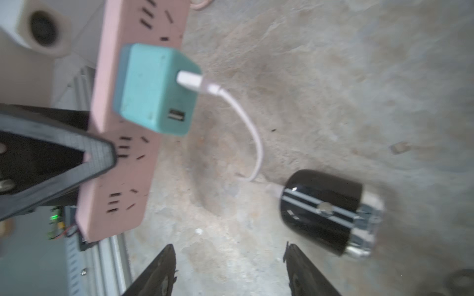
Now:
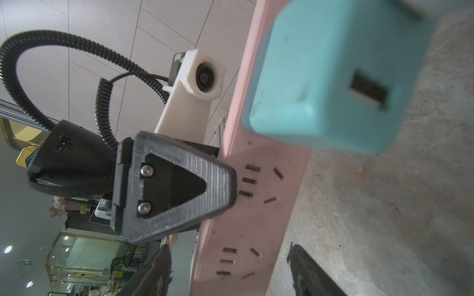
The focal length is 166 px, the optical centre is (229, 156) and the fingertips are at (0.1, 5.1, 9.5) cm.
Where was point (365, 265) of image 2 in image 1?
[201, 197]
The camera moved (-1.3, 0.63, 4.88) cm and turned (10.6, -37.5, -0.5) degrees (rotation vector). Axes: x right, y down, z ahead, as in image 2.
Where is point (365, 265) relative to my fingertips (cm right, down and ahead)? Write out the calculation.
In image 1: (201, 197)
Lens distortion: small
With the camera's turn undone = (201, 197) rotated by (-10.6, 37.5, 0.5) degrees = (319, 240)
Shift in x = 319 − 365 = -46 px
Pixels from centre = 319 − 229 = 90 px
Depth = (focal length × move right − pixels from centre × move ahead) / shift = (166 × (-1.3) − 90 × 4.88) / (-46) = (-215.8 − 439.2) / (-46) = -655 / (-46) = 14.2 cm
Right of the camera ≈ 11.7 cm
Down from the camera ≈ 8.6 cm
From the fingertips = (right, down, depth) − fingertips = (11.7, 8.6, 14.2) − (0.1, 5.1, 9.5) = (11.6, 3.5, 4.7) cm
If I closed now, would that point be between the fingertips? no
